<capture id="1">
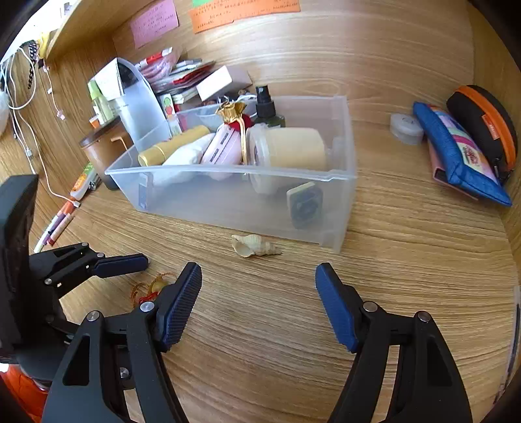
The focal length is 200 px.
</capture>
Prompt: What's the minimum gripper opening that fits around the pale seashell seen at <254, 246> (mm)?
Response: 17 millimeters.

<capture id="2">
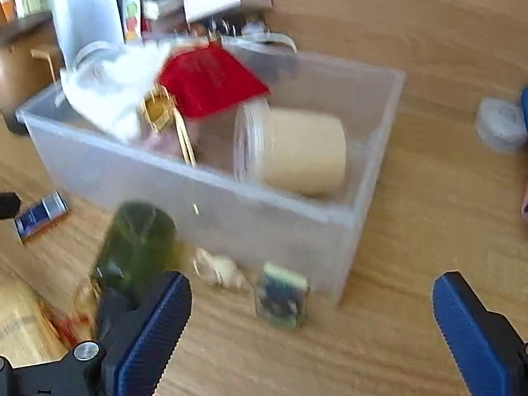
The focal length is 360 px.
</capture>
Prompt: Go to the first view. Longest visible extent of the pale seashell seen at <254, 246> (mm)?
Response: 35 millimeters.

